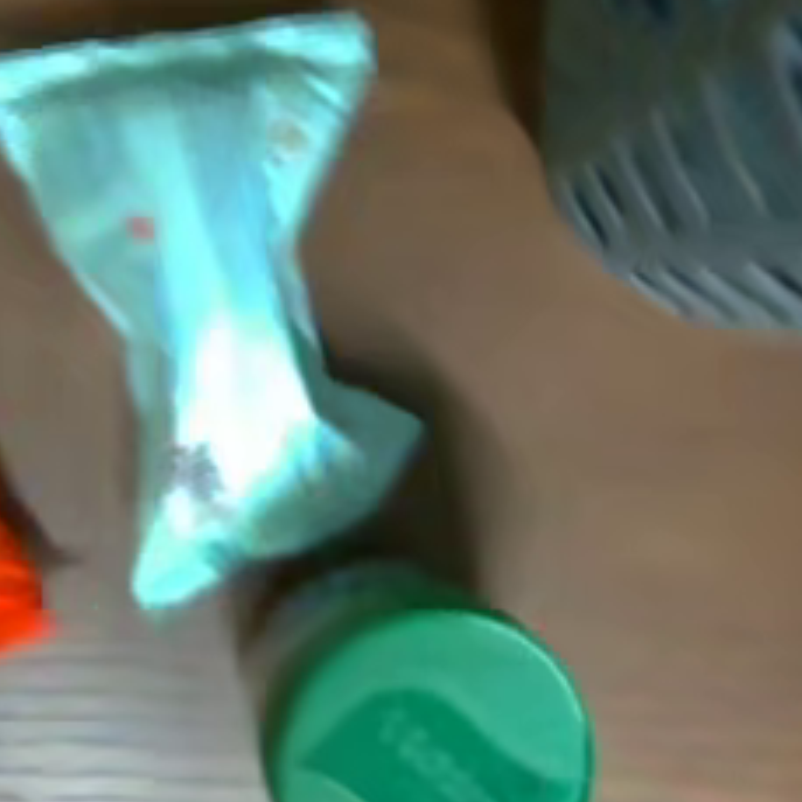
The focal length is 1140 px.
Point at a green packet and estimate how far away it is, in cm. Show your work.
Pixel: (173, 131)
Edge pixels: (160, 37), (325, 536)
Size in the image = √((325 - 160)² + (536 - 37)²) = 526 px
Actual size ≈ 11.7 cm
Depth = focal length × actual size / size in the image = 1140 × 11.7 / 526 = 25.4 cm
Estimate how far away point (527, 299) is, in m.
0.300
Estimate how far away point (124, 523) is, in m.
0.289
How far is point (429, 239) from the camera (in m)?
0.293
